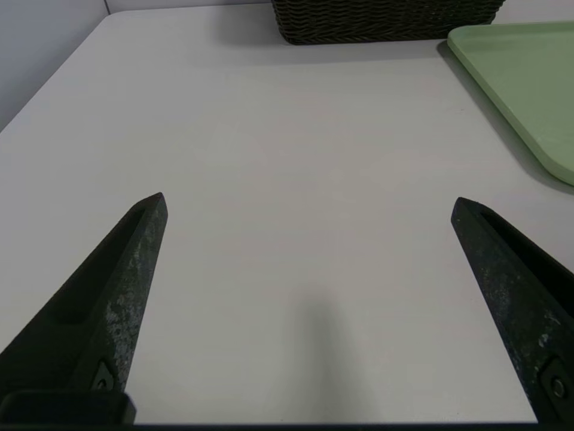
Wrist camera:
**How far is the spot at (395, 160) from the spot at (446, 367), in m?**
About 0.152 m.

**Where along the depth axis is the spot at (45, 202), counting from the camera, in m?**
Somewhere near 0.258 m.

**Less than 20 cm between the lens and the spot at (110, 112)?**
no

